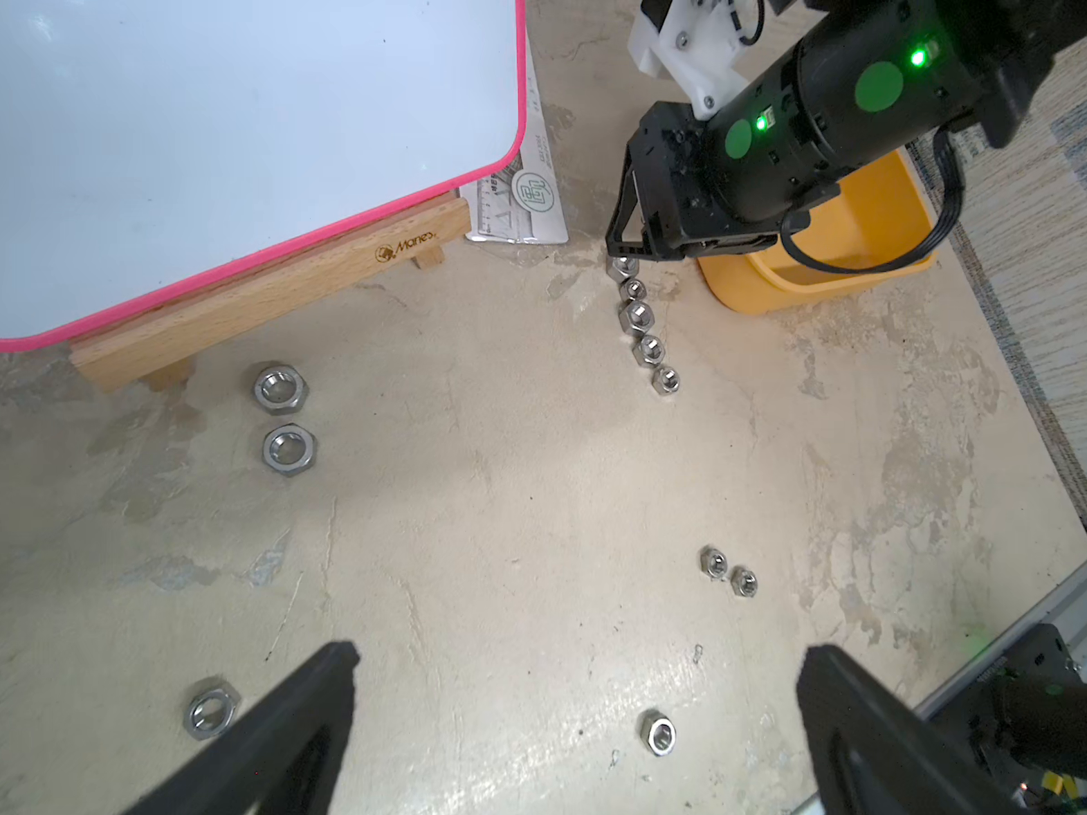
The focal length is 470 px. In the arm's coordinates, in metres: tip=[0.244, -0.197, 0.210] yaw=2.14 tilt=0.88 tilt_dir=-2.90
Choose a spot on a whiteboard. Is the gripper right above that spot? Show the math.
Whiteboard: pixel (166, 140)
Going straight down, the gripper lands at: (465, 616)
Offset right in the image ~ -0.141 m
Offset up in the image ~ 0.166 m
Image right, in the arm's axes = (cos(yaw), sin(yaw)) = (cos(2.14), sin(2.14)) = (-0.539, 0.842)
Image up, in the arm's axes = (-sin(yaw), cos(yaw)) = (-0.842, -0.539)
Move = offset right * image right + offset up * image up = -0.141 * (-0.539, 0.842) + 0.166 * (-0.842, -0.539) = (-0.064, -0.208) m
Target = tip + move = (0.244, -0.197) + (-0.064, -0.208) = (0.180, -0.405) m
Distance to move = sqrt((-0.064)**2 + (-0.208)**2) = 0.218 m
Lined up (within 0.02 m)? 0.218 >= 0.02, so no
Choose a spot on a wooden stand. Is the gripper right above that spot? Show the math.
Wooden stand: pixel (147, 347)
Going straight down, the gripper lands at: (465, 616)
Offset right in the image ~ -0.149 m
Offset up in the image ~ 0.105 m
Image right, in the arm's axes = (cos(yaw), sin(yaw)) = (cos(2.14), sin(2.14)) = (-0.539, 0.842)
Image up, in the arm's axes = (-sin(yaw), cos(yaw)) = (-0.842, -0.539)
Move = offset right * image right + offset up * image up = -0.149 * (-0.539, 0.842) + 0.105 * (-0.842, -0.539) = (-0.008, -0.182) m
Target = tip + move = (0.244, -0.197) + (-0.008, -0.182) = (0.236, -0.379) m
Distance to move = sqrt((-0.008)**2 + (-0.182)**2) = 0.182 m
Lined up (within 0.02 m)? 0.182 >= 0.02, so no
